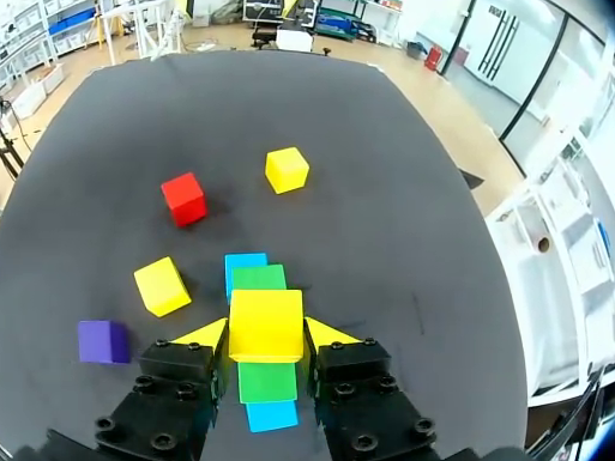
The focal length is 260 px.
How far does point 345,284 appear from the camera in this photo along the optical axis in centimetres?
21.3

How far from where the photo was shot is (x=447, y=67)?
321.9cm

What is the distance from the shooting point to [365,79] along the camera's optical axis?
0.44 metres

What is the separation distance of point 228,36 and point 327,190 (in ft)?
11.12

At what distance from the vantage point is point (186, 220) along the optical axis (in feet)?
0.67

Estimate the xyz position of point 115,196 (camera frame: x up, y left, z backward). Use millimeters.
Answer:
(35, 192, -202)

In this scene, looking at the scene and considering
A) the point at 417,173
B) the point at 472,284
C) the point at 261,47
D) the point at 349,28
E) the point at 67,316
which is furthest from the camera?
the point at 349,28

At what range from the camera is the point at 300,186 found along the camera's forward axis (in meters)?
0.25

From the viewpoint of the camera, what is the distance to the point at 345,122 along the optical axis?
0.34m

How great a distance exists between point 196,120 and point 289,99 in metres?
0.14

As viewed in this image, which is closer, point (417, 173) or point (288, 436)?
point (288, 436)

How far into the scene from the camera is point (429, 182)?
31.3 cm

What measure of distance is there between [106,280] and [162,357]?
159 mm

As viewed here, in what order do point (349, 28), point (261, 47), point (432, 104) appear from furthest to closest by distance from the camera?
1. point (349, 28)
2. point (432, 104)
3. point (261, 47)

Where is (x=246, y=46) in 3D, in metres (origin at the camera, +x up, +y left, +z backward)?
(2.122, 0.624, -2.274)

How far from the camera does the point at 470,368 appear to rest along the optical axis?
0.636 feet

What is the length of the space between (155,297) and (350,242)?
6.77 inches

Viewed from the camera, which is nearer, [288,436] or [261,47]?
[288,436]

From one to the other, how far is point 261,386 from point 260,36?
319.0cm

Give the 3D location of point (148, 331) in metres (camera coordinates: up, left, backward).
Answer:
(-0.078, 0.119, -0.154)

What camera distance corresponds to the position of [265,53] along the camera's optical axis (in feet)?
1.41

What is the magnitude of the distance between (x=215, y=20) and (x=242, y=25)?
449 millimetres

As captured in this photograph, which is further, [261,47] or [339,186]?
[261,47]
